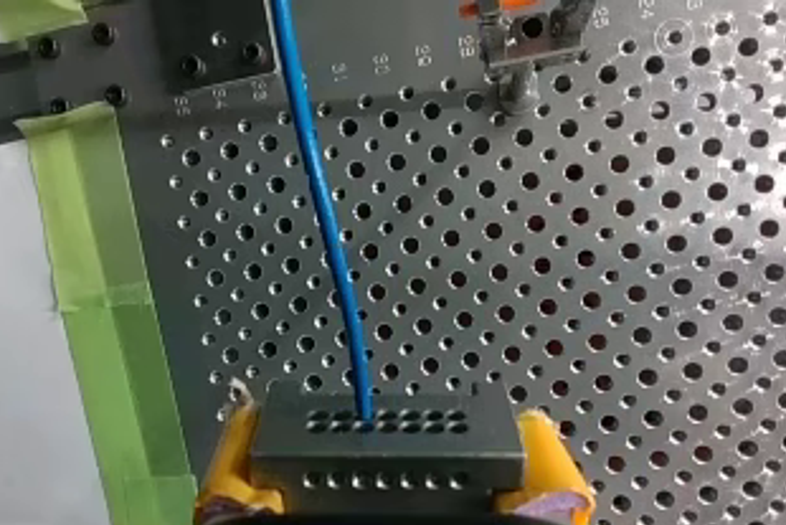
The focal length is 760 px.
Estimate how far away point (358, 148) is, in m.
0.37
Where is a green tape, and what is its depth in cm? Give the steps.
Position in the image: (74, 145)
Endpoints: (72, 345), (159, 326)
Size in the image = sqrt((159 - 72)^2 + (345 - 326)^2) = 89 px
Real size ≈ 4.9 cm
Depth = focal length * real size / size in the image = 760 * 4.9 / 89 = 41.8 cm
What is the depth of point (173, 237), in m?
0.39
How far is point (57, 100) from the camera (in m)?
0.38
